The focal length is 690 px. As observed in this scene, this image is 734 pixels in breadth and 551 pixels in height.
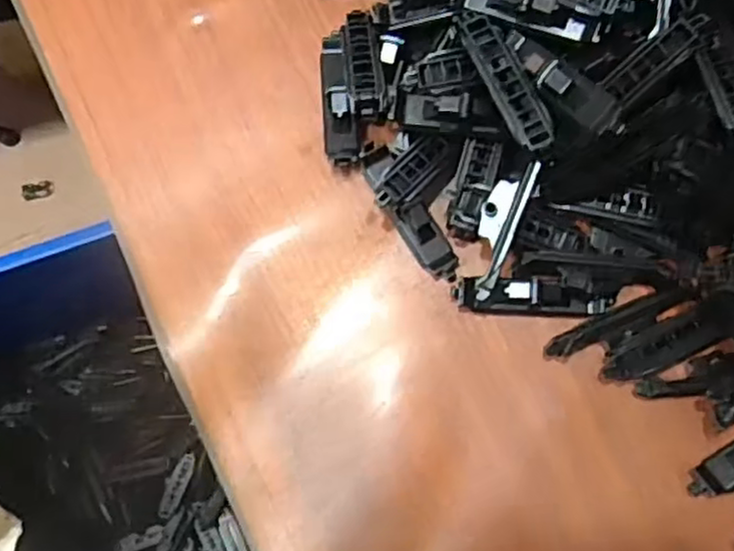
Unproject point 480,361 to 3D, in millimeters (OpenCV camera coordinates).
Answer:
(59, 44, 354)

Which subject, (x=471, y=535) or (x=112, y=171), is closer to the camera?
(x=471, y=535)

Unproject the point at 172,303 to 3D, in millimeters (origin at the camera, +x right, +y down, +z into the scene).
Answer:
(-100, 14, 362)

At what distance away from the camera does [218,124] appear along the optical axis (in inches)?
15.09

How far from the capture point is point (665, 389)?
0.336m

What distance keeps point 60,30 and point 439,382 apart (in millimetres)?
290

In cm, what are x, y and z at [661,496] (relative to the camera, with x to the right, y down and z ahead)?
(14.7, 11.0, 33.8)

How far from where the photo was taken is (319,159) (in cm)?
38.1

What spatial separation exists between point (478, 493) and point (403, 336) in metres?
0.087

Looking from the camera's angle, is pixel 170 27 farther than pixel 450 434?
Yes

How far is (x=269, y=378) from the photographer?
356 millimetres

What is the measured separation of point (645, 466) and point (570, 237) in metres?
0.121

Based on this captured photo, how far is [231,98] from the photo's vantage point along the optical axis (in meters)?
0.386

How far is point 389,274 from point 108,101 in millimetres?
186

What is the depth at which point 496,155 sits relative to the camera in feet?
1.170

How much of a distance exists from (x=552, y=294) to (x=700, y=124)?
0.337ft

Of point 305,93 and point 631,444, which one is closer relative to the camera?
point 631,444

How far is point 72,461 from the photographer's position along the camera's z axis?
0.876 m

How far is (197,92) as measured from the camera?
0.387 m

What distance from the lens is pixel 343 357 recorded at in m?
0.357

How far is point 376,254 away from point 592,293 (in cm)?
11.3
